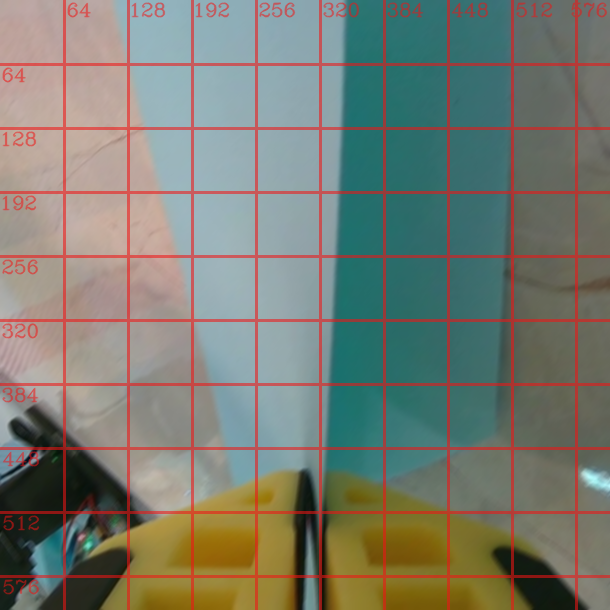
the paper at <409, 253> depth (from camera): 0.082 m.
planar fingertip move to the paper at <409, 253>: Right: 0.016 m; up: 0.044 m.
